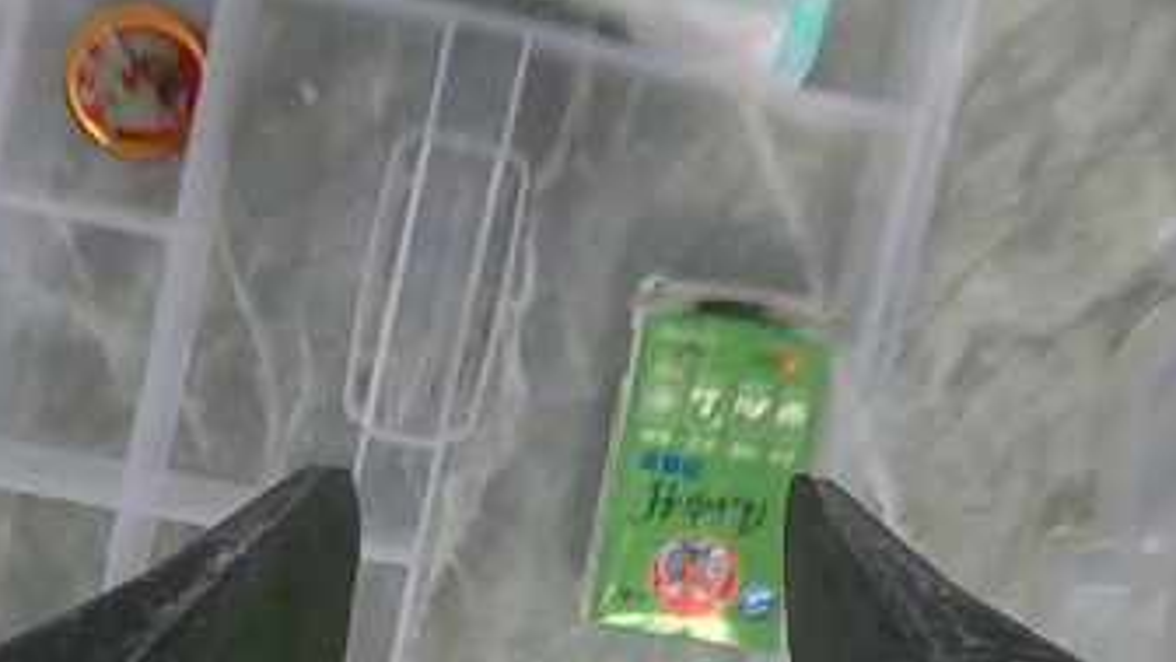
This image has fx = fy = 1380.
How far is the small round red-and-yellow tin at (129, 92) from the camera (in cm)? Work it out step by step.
True size ≈ 2.5 cm
Endpoints: (114, 152), (152, 10)
Size in pixels = √((152 - 114)² + (152 - 10)²) = 147 px
Distance = focal length × true size / size in pixels = 1380 × 2.5 / 147 = 23.5 cm
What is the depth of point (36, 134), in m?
0.240
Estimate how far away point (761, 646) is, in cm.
23.7
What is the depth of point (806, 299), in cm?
25.4
